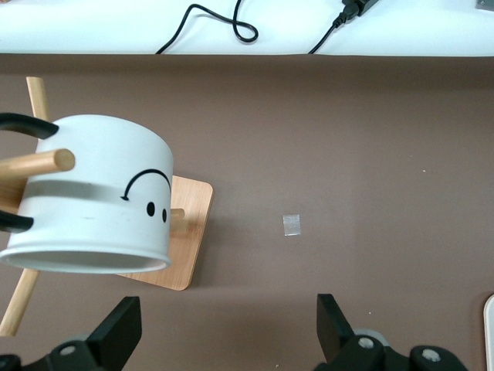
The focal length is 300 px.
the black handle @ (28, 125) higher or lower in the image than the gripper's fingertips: Higher.
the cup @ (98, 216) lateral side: Left.
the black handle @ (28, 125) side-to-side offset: 109 millimetres to the left.
